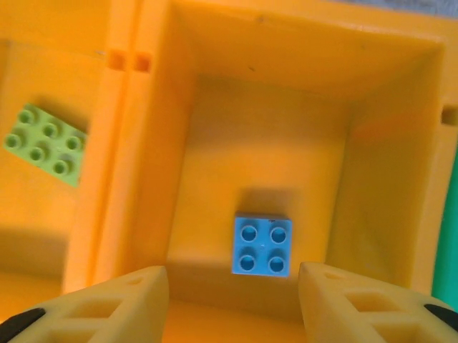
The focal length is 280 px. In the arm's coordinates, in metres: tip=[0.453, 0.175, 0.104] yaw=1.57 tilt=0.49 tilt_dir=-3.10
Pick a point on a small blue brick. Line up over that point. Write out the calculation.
Small blue brick: at (262, 244)
Spot straight below the gripper: (235, 241)
Gap right in the picture ≈ 0.016 m
Gap up in the picture ≈ -0.002 m
Picture right, in the arm's axes = (cos(yaw), sin(yaw)) = (cos(1.57), sin(1.57)) = (0.001, 1.000)
Picture up, in the arm's axes = (-sin(yaw), cos(yaw)) = (-1.000, 0.001)
Move = gap right * picture right + gap up * picture up = 0.016 * (0.001, 1.000) + (-0.002) * (-1.000, 0.001) = (0.002, 0.016) m
New position = tip + move = (0.453, 0.175) + (0.002, 0.016) = (0.455, 0.191) m
Distance to move = sqrt(0.002^2 + 0.016^2) = 0.016 m
Lined up already (within 0.02 m)? 0.016 < 0.02, so yes
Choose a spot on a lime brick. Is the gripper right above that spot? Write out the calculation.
Lime brick: at (46, 145)
Spot straight below the gripper: (235, 241)
Gap right in the picture ≈ -0.111 m
Gap up in the picture ≈ 0.057 m
Picture right, in the arm's axes = (cos(yaw), sin(yaw)) = (cos(1.57), sin(1.57)) = (0.001, 1.000)
Picture up, in the arm's axes = (-sin(yaw), cos(yaw)) = (-1.000, 0.001)
Move = gap right * picture right + gap up * picture up = -0.111 * (0.001, 1.000) + 0.057 * (-1.000, 0.001) = (-0.057, -0.111) m
New position = tip + move = (0.453, 0.175) + (-0.057, -0.111) = (0.396, 0.064) m
Distance to move = sqrt((-0.057)^2 + (-0.111)^2) = 0.125 m
Lined up (within 0.02 m)? 0.125 >= 0.02, so no
